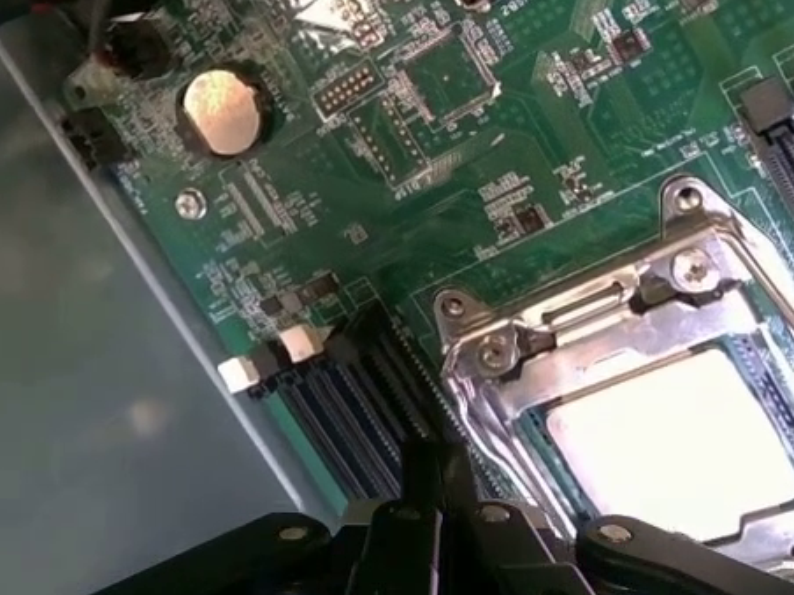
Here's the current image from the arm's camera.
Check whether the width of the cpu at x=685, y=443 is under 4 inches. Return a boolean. true
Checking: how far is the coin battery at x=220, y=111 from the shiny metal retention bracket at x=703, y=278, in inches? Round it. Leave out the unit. 4
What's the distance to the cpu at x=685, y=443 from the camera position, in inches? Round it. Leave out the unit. 6
